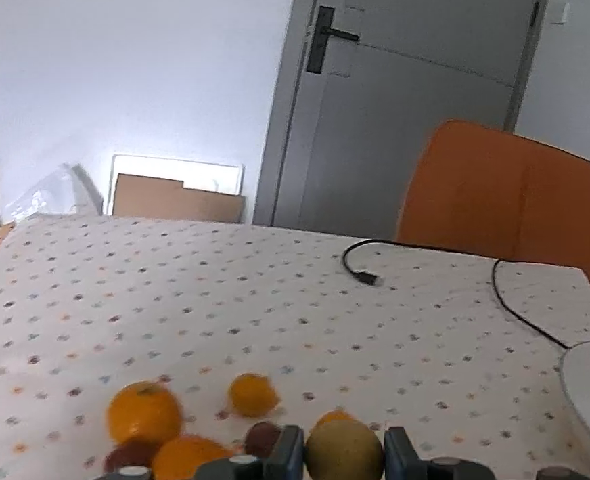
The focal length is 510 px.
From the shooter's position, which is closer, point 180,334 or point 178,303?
point 180,334

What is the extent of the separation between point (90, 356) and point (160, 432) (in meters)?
0.105

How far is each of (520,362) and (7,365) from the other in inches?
15.01

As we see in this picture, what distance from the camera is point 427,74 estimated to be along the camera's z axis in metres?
1.668

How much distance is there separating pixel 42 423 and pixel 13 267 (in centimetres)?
20.8

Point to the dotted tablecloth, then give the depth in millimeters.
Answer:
(149,307), 371 millimeters

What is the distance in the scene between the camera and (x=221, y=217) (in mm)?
1722

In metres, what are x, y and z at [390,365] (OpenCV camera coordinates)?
(0.067, 0.088, 0.343)

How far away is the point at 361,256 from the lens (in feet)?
1.755

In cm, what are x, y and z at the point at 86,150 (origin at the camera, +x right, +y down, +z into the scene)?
(-73.5, -33.3, 166.6)

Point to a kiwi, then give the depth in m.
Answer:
[343,460], 0.123 m

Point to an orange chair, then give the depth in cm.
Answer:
[519,199], 80.8 cm

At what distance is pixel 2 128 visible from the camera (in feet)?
5.236

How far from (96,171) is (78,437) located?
1.615 m

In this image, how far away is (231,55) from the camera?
5.285ft

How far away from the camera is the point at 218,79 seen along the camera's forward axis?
1.636 meters

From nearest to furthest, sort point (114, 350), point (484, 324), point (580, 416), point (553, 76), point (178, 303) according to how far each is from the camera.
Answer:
point (580, 416) < point (114, 350) < point (178, 303) < point (484, 324) < point (553, 76)

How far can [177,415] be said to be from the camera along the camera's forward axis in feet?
0.770

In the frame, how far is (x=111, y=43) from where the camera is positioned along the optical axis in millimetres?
1554
